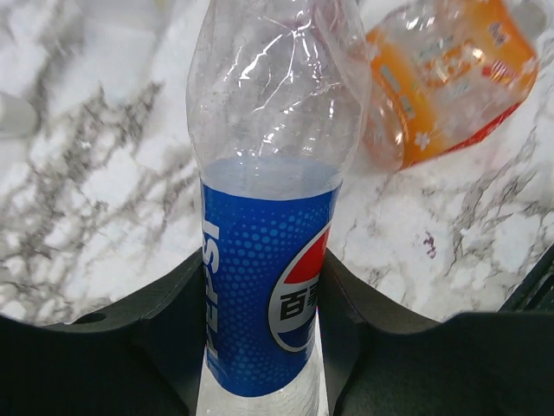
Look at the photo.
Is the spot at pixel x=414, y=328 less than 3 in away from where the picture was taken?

yes

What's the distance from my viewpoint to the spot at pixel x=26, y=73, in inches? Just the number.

12.2

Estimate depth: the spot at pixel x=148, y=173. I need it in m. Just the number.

0.312

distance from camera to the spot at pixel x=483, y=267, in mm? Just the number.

315

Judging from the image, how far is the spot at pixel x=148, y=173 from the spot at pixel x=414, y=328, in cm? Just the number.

29.6

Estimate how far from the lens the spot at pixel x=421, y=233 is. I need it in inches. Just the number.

12.4

